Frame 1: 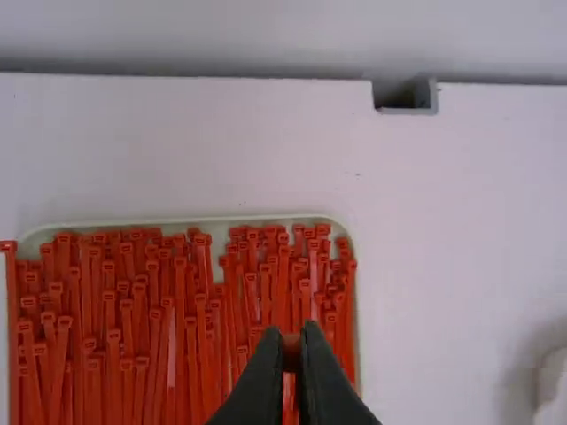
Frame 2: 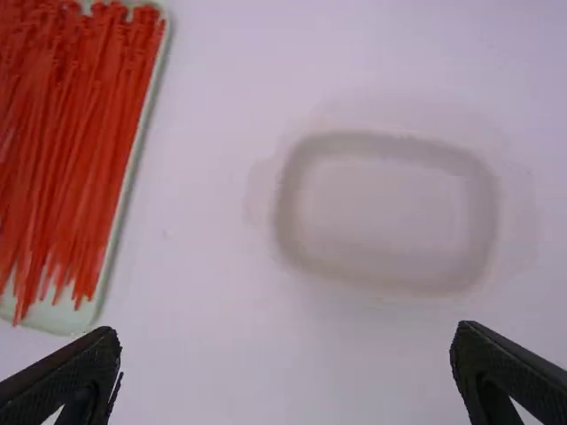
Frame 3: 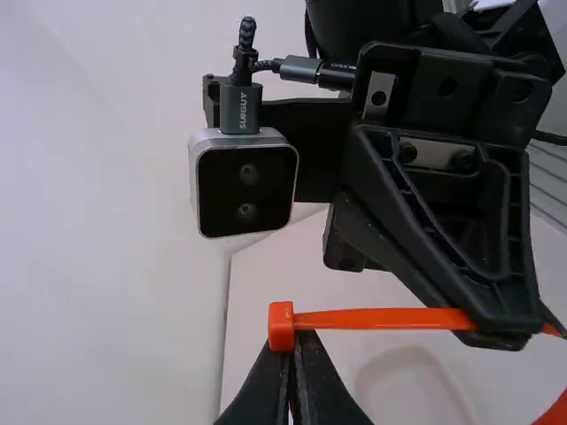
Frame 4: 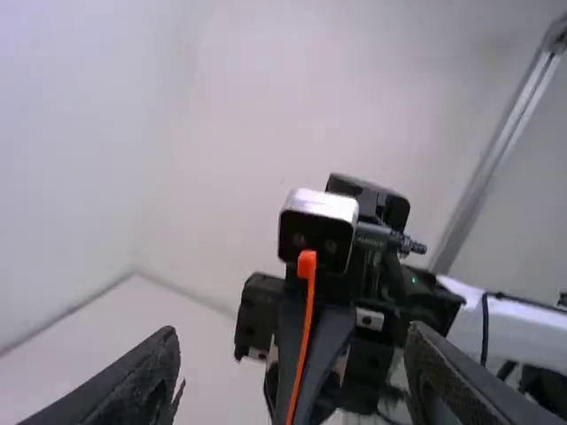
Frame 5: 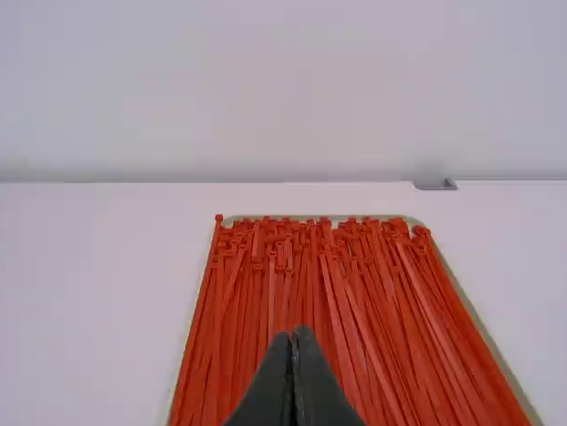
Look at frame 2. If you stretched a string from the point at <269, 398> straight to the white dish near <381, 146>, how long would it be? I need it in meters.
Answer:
About 0.256 m, straight-line.
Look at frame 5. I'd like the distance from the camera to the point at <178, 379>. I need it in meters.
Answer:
0.273 m from the camera.
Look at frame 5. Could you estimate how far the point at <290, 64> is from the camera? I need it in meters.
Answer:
The camera is 0.503 m from the point at <290, 64>.
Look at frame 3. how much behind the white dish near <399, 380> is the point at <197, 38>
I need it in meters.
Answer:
by 0.239 m
